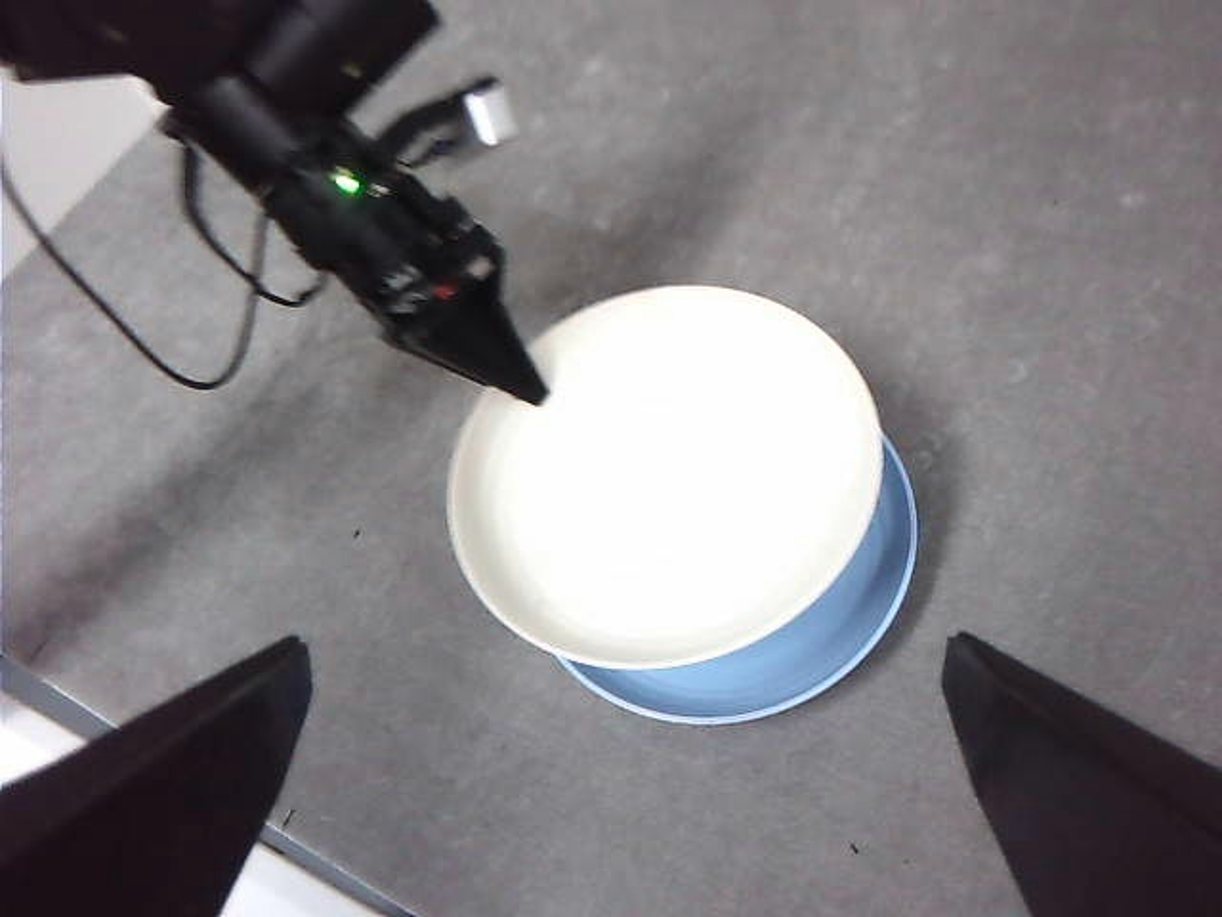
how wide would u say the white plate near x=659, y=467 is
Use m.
about 0.20m

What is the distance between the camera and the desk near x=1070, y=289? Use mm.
about 475mm

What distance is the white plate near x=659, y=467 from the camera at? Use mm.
about 419mm

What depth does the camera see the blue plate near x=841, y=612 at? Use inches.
about 16in

